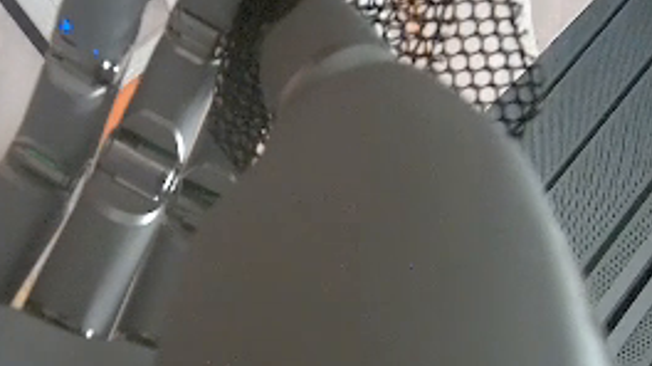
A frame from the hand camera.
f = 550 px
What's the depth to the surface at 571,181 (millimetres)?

1528 millimetres

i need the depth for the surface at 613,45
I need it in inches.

72 inches

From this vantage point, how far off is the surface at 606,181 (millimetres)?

1495 millimetres

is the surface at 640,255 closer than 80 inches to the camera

Yes

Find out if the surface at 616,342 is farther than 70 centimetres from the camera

Yes

